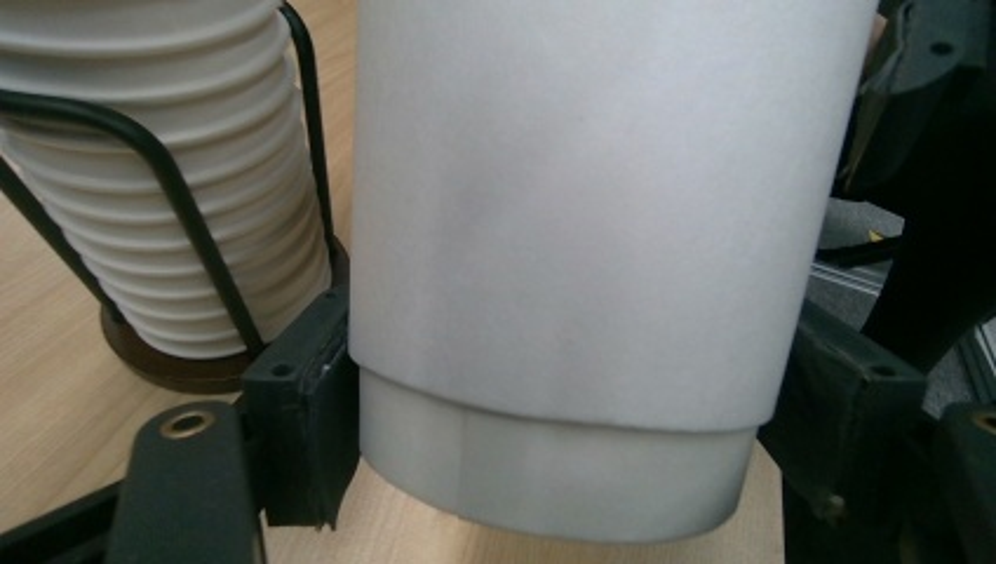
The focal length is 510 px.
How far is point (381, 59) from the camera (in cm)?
6.1
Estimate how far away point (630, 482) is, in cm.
6.2
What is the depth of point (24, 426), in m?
0.195
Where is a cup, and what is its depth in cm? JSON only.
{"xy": [588, 236], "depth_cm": 5.5}
